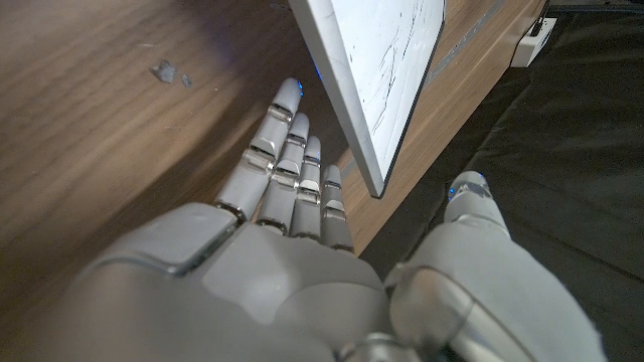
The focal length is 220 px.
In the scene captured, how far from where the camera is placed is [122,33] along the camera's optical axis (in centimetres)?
13.3

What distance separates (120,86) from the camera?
142mm

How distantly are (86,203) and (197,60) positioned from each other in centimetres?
12.0

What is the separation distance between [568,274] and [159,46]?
65.4cm

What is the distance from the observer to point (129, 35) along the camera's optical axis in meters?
0.14

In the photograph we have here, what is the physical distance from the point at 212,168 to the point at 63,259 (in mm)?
114

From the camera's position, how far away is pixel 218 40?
6.59 inches

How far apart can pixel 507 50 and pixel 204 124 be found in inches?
36.39

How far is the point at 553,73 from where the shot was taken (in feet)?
2.29

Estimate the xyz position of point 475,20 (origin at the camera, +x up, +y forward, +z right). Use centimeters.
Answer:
(32.1, 46.1, 30.8)

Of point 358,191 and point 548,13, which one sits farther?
point 548,13

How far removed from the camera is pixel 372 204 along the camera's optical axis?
0.51 metres

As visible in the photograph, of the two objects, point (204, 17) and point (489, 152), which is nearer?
point (204, 17)

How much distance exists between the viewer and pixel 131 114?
151 mm

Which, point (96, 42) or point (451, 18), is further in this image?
point (451, 18)

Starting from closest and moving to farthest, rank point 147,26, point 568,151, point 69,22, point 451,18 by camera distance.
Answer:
point 69,22 < point 147,26 < point 451,18 < point 568,151

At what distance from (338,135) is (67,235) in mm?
272

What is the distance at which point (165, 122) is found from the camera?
6.55 inches

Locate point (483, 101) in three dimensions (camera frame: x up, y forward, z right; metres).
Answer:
(0.262, 0.720, 0.507)

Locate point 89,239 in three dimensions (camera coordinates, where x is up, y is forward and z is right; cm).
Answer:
(-3.5, 16.5, -17.5)

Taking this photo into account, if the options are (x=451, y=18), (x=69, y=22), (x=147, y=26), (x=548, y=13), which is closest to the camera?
(x=69, y=22)

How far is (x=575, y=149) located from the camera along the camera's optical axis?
0.54 meters

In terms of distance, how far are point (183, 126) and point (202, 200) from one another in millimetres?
68
